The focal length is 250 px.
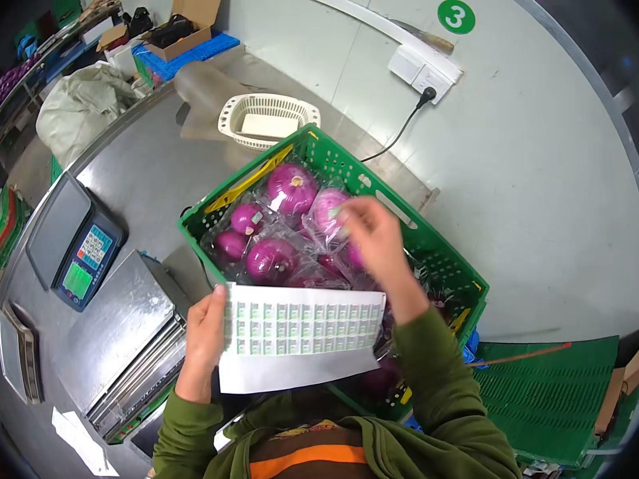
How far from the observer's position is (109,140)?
0.64 metres

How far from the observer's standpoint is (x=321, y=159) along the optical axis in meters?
0.64

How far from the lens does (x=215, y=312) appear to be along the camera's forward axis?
312 mm

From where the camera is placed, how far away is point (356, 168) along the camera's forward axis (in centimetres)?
56.0

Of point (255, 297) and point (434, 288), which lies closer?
point (255, 297)

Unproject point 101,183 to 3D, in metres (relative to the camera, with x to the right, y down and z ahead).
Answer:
(-0.779, -0.193, 0.596)

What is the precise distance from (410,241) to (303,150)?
14.62 inches

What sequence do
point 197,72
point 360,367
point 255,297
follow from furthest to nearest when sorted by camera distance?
point 197,72
point 360,367
point 255,297

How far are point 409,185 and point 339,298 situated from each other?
2.050ft

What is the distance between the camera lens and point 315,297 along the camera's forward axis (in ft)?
1.24

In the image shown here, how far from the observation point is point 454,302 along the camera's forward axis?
1.837ft

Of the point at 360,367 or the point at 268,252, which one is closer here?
the point at 360,367

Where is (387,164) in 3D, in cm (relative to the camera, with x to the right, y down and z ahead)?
(25.2, -27.8, 85.4)

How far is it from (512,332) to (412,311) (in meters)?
1.22

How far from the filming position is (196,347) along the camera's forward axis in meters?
0.28

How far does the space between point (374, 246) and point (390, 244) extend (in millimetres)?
23

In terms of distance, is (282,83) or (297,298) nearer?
(297,298)

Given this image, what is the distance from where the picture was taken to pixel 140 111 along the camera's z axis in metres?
0.69

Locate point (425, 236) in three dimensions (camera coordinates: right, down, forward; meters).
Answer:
(0.254, -0.005, 0.547)

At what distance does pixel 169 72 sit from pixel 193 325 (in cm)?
105.2

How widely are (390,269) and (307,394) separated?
0.36 metres

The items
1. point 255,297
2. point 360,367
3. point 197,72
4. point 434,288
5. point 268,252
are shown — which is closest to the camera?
point 255,297

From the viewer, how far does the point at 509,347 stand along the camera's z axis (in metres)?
1.11
